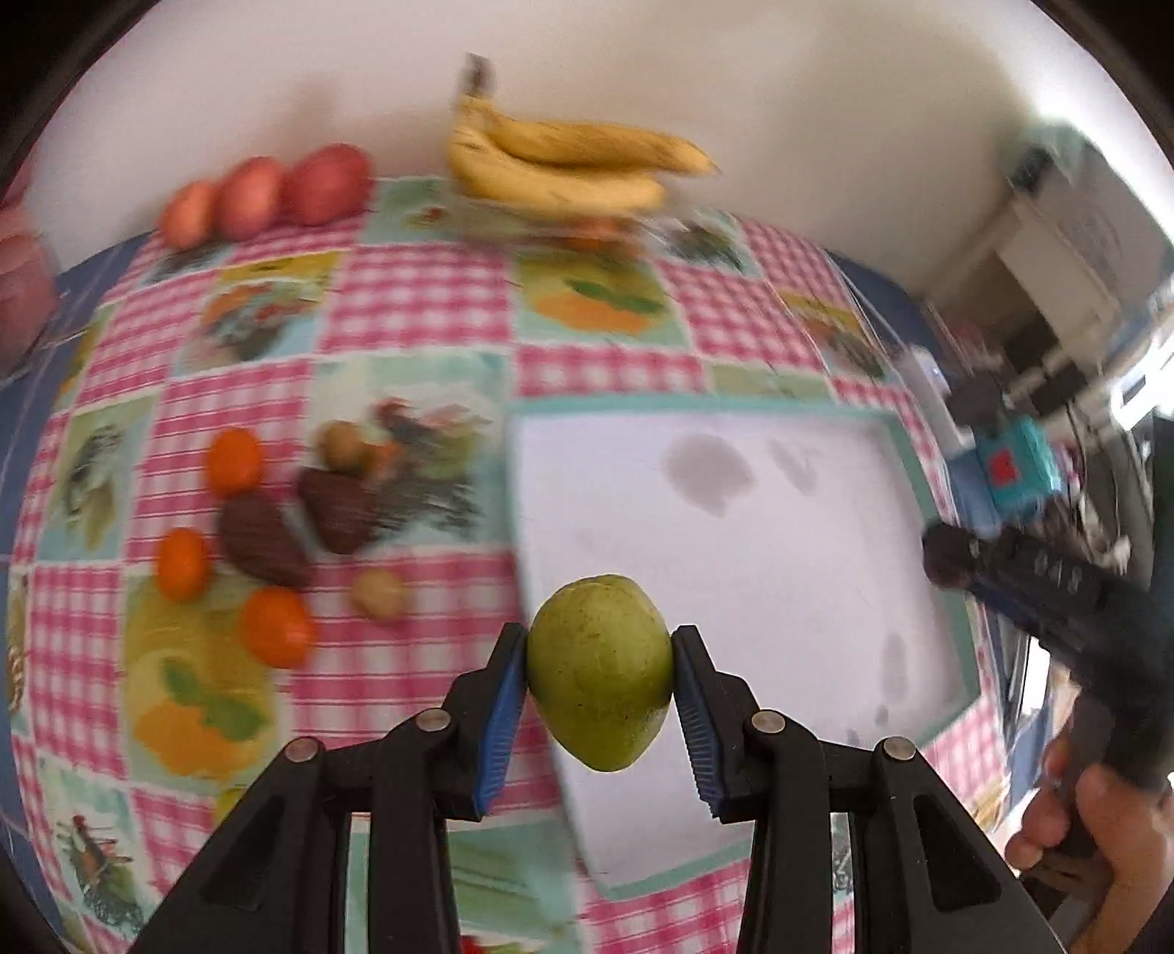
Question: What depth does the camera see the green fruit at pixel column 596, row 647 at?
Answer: approximately 98mm

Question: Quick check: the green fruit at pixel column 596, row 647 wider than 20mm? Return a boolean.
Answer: true

